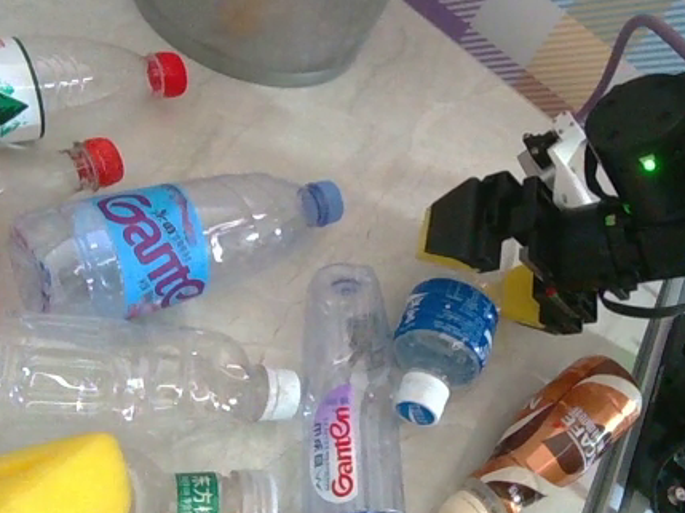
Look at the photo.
Query: Suppose the photo fades out column by column, beginning on the right. Is the brown-labelled bottle located at 569,422 gone before the middle of the picture?
Options: no | yes
Result: yes
Query: If I exchange the positions of the small blue bottle located at 446,331 and the brown-labelled bottle located at 569,422, which way does the small blue bottle located at 446,331 travel in this photo, left or right?
Options: left | right
Result: right
Query: A person faces the camera. To push the small blue bottle located at 446,331 toward the blue-labelled bottle located at 136,251, which way should they slide it, their left or right?
Options: left | right
Result: right
Query: If the camera image were accidentally flipped horizontally once, which side of the gripper would the blue-labelled bottle located at 136,251 be on, left or right?
Options: left | right
Result: right
